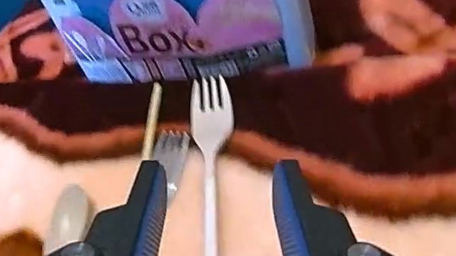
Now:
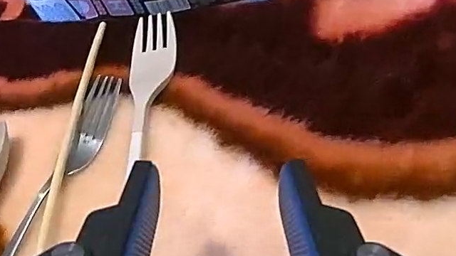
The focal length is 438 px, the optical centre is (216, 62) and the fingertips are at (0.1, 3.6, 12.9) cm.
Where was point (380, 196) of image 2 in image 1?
[413, 217]
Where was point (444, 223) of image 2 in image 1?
out of view
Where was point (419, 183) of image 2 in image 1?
[442, 206]
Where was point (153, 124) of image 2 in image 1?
[221, 173]
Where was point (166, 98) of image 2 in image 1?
[229, 150]
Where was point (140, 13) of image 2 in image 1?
[193, 77]
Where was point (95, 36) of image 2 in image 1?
[152, 96]
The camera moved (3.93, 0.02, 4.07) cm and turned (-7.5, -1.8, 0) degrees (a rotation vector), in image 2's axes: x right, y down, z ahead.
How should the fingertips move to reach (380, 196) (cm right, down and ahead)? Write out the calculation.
Match in image 1: (413, 217)
Lens distortion: too large to triangulate
Depth ≈ 14.3 cm
Right of the camera ≈ 5.8 cm
Down from the camera ≈ 4.8 cm
Offset = (right, down, depth) − fingertips = (5.8, 4.8, 14.3) − (0.1, 3.6, 12.9) = (5.7, 1.2, 1.4) cm
Would closing now pinch that exact spot? no
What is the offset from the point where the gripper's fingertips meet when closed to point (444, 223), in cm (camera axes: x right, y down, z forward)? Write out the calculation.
Match in image 1: out of view, so can't triangulate
Depth ≈ 12.7 cm
Right of the camera ≈ 7.7 cm
Down from the camera ≈ 5.5 cm
Offset = (right, down, depth) − fingertips = (7.7, 5.5, 12.7) − (0.1, 3.6, 12.9) = (7.6, 1.9, -0.2) cm
Would closing now pinch that exact spot? no
